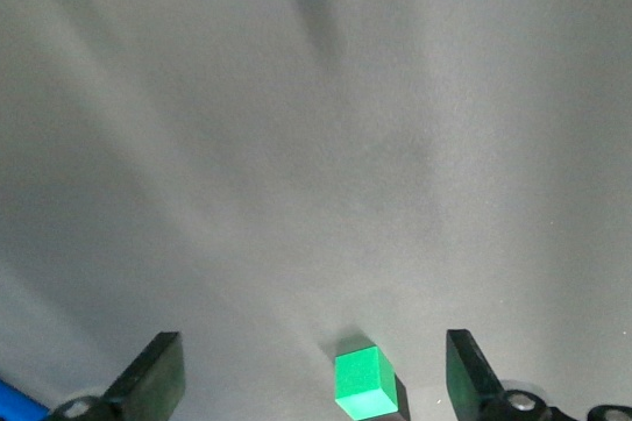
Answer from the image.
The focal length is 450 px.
From where the picture was taken, the green cube is about 31.9 centimeters away.
From the hand's current position, the green cube is to the right.
The vertical component of the green cube's offset from the gripper axis, in the wrist image, is 8.3 centimeters down.
